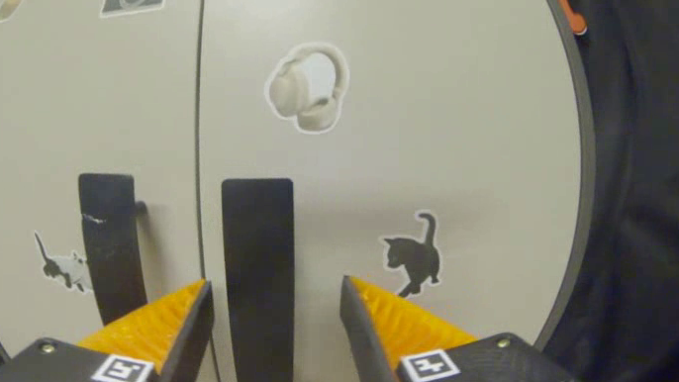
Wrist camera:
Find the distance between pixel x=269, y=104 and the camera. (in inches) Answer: About 7in.
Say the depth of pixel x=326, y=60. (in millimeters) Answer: About 175mm.
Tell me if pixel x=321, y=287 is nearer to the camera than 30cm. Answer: Yes.
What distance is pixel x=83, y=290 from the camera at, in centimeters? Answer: About 17cm.
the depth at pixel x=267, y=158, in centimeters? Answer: About 17cm.
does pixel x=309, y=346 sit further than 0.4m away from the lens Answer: No.
